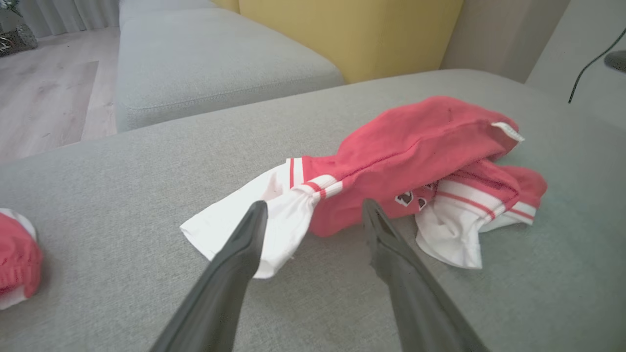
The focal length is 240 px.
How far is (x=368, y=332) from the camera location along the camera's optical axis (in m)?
0.160

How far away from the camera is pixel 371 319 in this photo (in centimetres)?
16.5

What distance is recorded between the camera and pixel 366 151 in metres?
0.147

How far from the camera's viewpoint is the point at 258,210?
9.5cm

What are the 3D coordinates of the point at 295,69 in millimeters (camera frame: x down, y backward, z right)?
(-297, -601, -46)

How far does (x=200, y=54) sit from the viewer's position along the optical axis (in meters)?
0.599

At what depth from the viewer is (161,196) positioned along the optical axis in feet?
0.753

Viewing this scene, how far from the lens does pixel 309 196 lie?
0.139 m

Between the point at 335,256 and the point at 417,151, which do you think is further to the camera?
the point at 335,256

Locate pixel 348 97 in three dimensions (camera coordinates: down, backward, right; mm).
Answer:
(-151, -404, 60)

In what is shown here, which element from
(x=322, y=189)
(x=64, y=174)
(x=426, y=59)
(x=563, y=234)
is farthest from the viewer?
(x=426, y=59)

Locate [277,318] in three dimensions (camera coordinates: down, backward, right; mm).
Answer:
(90, -161, -25)

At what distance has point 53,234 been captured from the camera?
19.8cm

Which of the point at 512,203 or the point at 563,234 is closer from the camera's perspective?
the point at 512,203

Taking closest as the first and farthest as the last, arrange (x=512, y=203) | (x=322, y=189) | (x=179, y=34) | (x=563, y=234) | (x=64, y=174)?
1. (x=322, y=189)
2. (x=512, y=203)
3. (x=563, y=234)
4. (x=64, y=174)
5. (x=179, y=34)

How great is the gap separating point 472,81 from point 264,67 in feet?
1.543

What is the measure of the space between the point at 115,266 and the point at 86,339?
0.051 m

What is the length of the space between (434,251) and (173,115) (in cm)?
52.0

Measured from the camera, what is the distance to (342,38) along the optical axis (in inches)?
26.57

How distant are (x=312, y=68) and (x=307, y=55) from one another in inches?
3.22

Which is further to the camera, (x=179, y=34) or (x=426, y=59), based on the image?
(x=179, y=34)

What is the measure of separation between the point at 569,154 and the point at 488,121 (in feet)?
0.701

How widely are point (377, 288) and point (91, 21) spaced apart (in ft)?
12.660
